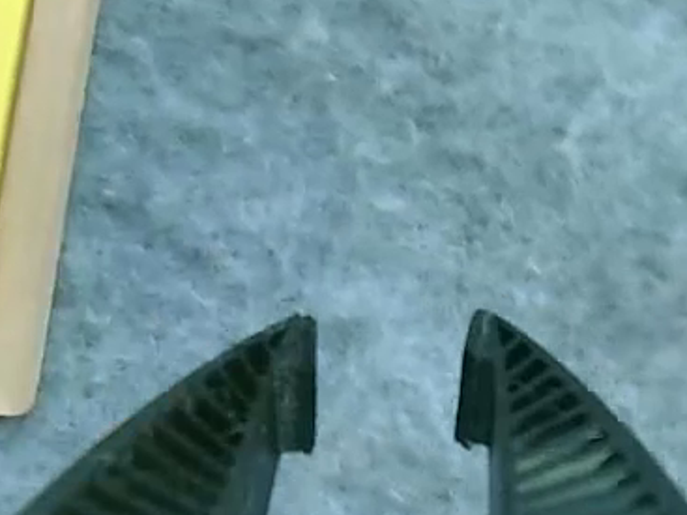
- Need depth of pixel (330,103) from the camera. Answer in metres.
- 0.17 metres
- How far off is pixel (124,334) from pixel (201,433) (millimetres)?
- 71 millimetres
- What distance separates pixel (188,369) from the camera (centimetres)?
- 17 centimetres
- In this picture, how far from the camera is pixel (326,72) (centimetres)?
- 17 centimetres
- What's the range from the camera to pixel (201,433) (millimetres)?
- 101 millimetres
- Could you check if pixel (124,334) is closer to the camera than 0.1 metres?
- no
